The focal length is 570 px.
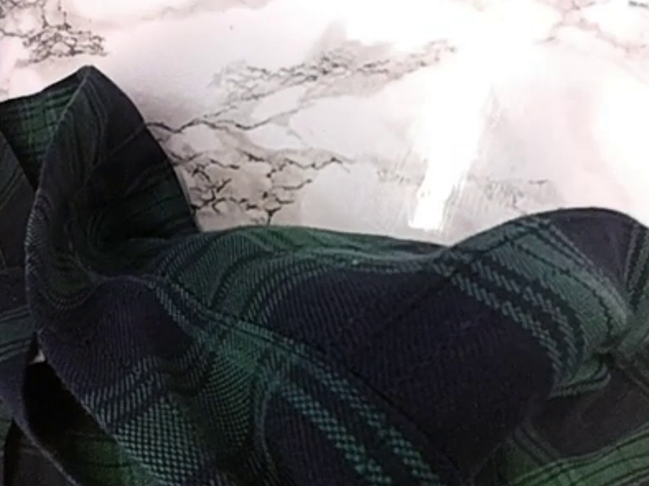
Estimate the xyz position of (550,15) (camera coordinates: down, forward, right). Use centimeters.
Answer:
(-10.6, 23.9, 10.7)

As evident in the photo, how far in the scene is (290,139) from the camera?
10.67 inches

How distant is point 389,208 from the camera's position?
0.262 meters

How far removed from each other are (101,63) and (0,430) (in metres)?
0.210

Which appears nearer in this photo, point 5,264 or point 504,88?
point 504,88

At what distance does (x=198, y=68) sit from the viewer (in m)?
0.281

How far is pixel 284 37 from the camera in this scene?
26.9cm

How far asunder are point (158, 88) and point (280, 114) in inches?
2.82

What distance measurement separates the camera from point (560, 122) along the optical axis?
241 mm

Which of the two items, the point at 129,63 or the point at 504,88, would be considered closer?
the point at 504,88

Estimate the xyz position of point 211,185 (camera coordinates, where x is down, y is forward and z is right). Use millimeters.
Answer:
(-29, 282, -57)

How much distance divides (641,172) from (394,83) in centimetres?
12.4

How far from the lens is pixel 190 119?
0.283 meters

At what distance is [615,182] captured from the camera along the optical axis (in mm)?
237

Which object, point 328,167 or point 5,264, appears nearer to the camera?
point 328,167

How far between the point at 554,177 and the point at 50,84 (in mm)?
284

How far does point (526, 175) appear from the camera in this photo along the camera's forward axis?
9.69 inches
